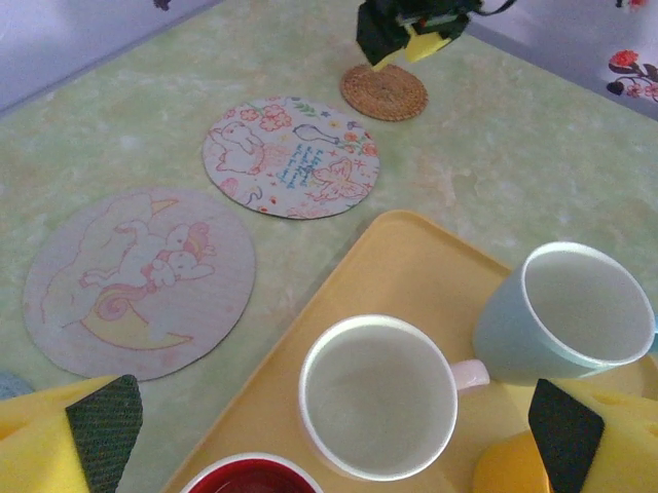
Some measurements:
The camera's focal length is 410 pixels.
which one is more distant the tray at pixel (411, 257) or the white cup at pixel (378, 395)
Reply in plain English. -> Measured from the camera, the farther of the tray at pixel (411, 257) and the white cup at pixel (378, 395) is the tray.
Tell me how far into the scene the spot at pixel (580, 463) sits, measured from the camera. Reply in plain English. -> The distance between the camera and the spot at pixel (580, 463) comes out to 0.080 meters.
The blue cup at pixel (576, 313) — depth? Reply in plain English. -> From the lens, the blue cup at pixel (576, 313) is about 0.288 meters away.
